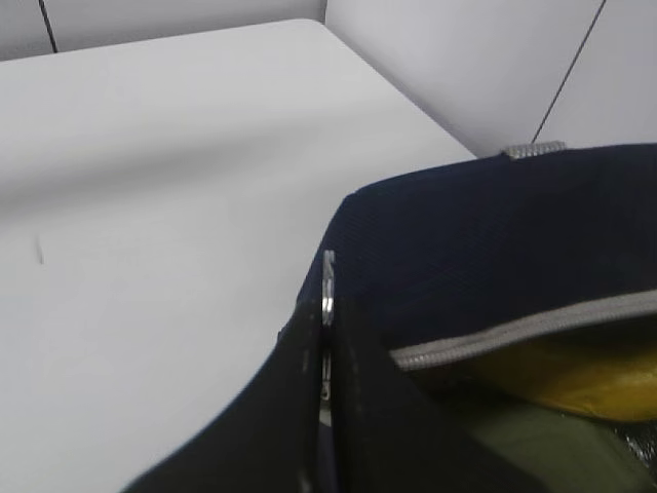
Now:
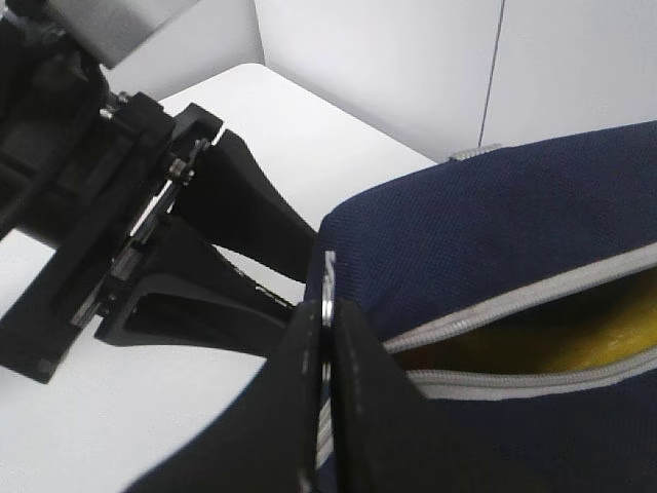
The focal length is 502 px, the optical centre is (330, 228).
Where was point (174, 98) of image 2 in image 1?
[226, 31]
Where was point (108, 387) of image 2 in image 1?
[106, 291]
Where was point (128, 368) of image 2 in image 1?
[131, 277]
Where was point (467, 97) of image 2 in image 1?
[531, 100]
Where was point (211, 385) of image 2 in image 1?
[214, 315]
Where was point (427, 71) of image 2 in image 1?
[496, 65]
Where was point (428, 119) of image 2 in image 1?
[482, 115]
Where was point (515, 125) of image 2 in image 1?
[575, 140]
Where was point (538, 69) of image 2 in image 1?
[617, 86]
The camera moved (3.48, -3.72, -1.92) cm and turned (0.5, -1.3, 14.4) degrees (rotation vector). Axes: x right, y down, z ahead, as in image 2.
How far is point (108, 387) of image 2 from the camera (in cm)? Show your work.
In image 1: (106, 291)
Lens distortion: small
Corrected for the turn = (106, 291) rotated by (-0.5, 1.3, -14.4) degrees = (142, 347)
Parallax in y = 347 − 387 = -40 px
Pixels from centre = 347 − 228 = 119 px
Depth = (focal length × move down − pixels from centre × move ahead) ÷ parallax = (502 × (-3.72) − 119 × (-1.92)) ÷ (-40) = (-1867.44 − (-228.48)) ÷ (-40) = -1638.96 ÷ (-40) = 41.0 cm
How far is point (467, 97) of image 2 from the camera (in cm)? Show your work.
In image 1: (531, 100)
Lens distortion: small
Corrected for the turn = (531, 100) rotated by (-0.5, 1.3, -14.4) degrees = (506, 56)
Parallax in y = 56 − 97 = -41 px
Pixels from centre = 56 − 228 = -172 px
Depth = (focal length × move down − pixels from centre × move ahead) ÷ parallax = (502 × (-3.72) − (-172) × (-1.92)) ÷ (-41) = (-1867.44 − 330.24) ÷ (-41) = -2197.68 ÷ (-41) = 53.6 cm
